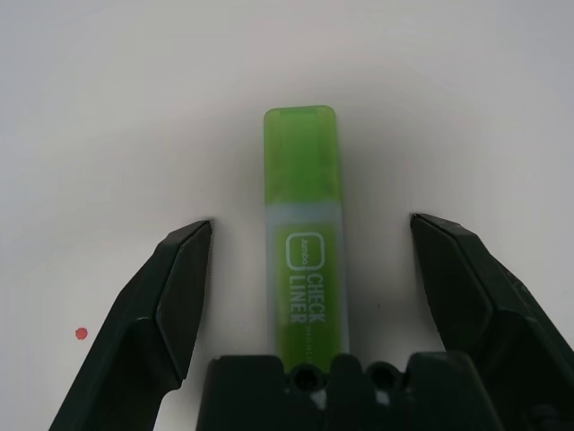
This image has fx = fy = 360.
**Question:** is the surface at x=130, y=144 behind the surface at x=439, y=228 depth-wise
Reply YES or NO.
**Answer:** YES

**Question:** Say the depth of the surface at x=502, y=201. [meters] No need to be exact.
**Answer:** 0.12 meters

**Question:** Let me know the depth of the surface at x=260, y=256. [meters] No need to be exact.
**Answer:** 0.13 meters

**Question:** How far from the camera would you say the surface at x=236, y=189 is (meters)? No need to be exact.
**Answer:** 0.13 meters

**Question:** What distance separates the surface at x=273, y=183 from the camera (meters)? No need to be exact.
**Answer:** 0.12 meters

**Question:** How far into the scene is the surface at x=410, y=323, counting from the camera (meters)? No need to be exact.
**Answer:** 0.12 meters

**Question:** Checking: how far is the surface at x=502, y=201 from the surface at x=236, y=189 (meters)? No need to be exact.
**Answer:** 0.09 meters

